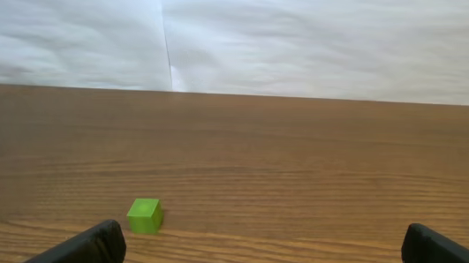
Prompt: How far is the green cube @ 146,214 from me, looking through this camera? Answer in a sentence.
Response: From where the picture was taken, the green cube @ 146,214 is about 11.7 inches away.

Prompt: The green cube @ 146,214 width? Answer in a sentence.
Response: To fit around the green cube @ 146,214, the fingers should spread 1.4 inches.

